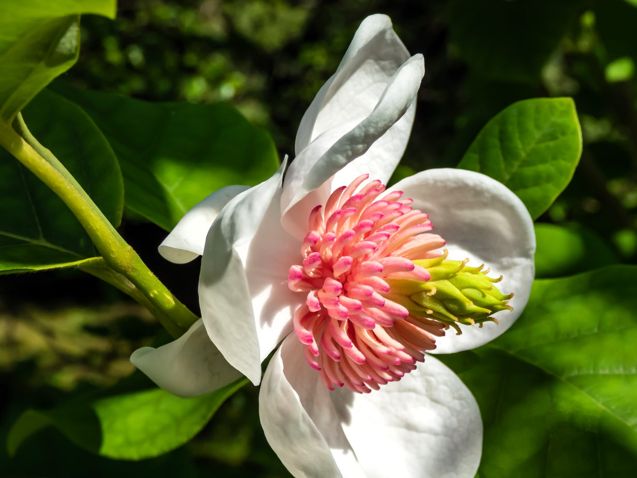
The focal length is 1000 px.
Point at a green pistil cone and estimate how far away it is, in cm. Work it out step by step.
Pixel: (450, 292)
Edges: (390, 287), (508, 299)
Size in pixels = √((508 − 390)² + (299 − 287)²) = 119 px
True size ≈ 1.9 cm
Depth = focal length × true size / size in pixels = 1000 × 1.9 / 119 = 16.0 cm
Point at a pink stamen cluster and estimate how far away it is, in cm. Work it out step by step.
Pixel: (363, 287)
Edges: (356, 391), (367, 175)
Size in pixels = √((367 − 356)² + (391 − 175)²) = 216 px
True size ≈ 3.5 cm
Depth = focal length × true size / size in pixels = 1000 × 3.5 / 216 = 16.2 cm
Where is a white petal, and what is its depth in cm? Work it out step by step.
Pixel: (243, 288)
Edges: (242, 372), (284, 161)
Size in pixels = √((284 − 242)² + (372 − 161)²) = 215 px
True size ≈ 3.0 cm
Depth = focal length × true size / size in pixels = 1000 × 3.0 / 215 = 14.0 cm
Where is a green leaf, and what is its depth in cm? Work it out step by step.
Pixel: (125, 422)
Edges: (8, 433), (246, 381)
Size in pixels = √((246 − 8)² + (433 − 381)²) = 244 px
True size ≈ 4.6 cm
Depth = focal length × true size / size in pixels = 1000 × 4.6 / 244 = 18.9 cm
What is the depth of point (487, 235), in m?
0.17
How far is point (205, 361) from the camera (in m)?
0.15
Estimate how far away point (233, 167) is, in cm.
20.3
